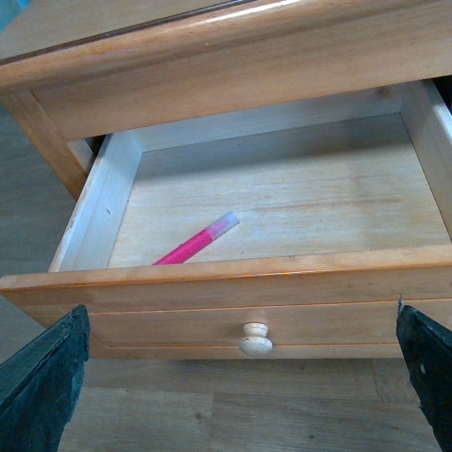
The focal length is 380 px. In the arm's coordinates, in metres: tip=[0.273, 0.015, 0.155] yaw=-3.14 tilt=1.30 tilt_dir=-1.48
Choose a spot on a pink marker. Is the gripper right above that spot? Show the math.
Pink marker: pixel (196, 239)
Going straight down, the gripper lands: below the picture
Gap right in the picture ≈ -0.075 m
Gap up in the picture ≈ 0.213 m
Picture right, in the arm's axes = (cos(yaw), sin(yaw)) = (cos(-3.14), sin(-3.14)) = (-1.000, -0.002)
Picture up, in the arm's axes = (-sin(yaw), cos(yaw)) = (0.002, -1.000)
Move = gap right × picture right + gap up × picture up = -0.075 × (-1.000, -0.002) + 0.213 × (0.002, -1.000) = (0.075, -0.213) m
Target = tip + move = (0.273, 0.015) + (0.075, -0.213) = (0.348, -0.198) m
Distance to move = √(0.075² + (-0.213)²) = 0.226 m
Lined up (within 0.02 m)? 0.226 ≥ 0.02, so no
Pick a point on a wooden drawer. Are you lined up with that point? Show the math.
Wooden drawer: pixel (280, 315)
Going straight down, the gripper lands: below the picture
Gap right in the picture ≈ 0.002 m
Gap up in the picture ≈ 0.090 m
Picture right, in the arm's axes = (cos(yaw), sin(yaw)) = (cos(-3.14), sin(-3.14)) = (-1.000, -0.002)
Picture up, in the arm's axes = (-sin(yaw), cos(yaw)) = (0.002, -1.000)
Move = gap right × picture right + gap up × picture up = 0.002 × (-1.000, -0.002) + 0.090 × (0.002, -1.000) = (-0.002, -0.090) m
Target = tip + move = (0.273, 0.015) + (-0.002, -0.090) = (0.271, -0.075) m
Distance to move = √((-0.002)² + (-0.090)²) = 0.090 m
Lined up (within 0.02 m)? 0.090 ≥ 0.02, so no
